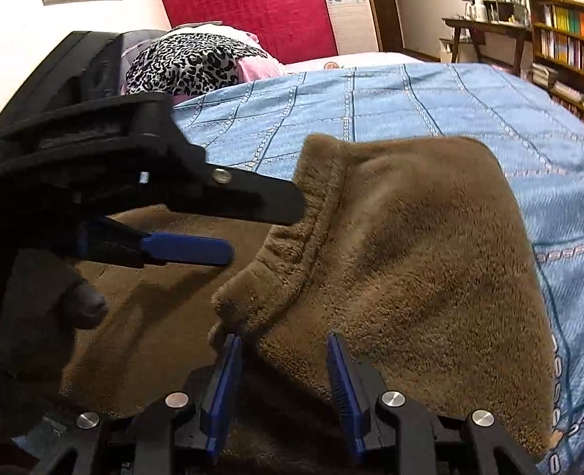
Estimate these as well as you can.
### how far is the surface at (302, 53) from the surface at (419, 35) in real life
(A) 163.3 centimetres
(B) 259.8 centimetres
(B)

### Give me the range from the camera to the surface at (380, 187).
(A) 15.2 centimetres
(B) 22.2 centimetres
(A)

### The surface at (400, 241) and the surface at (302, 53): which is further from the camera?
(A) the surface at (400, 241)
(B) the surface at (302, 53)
(B)

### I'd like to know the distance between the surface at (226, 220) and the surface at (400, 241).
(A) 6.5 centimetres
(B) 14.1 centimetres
(B)

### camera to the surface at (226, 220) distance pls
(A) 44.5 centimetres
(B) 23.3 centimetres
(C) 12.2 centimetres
(B)

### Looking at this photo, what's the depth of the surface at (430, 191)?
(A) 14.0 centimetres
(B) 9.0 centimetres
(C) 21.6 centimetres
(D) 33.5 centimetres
(A)

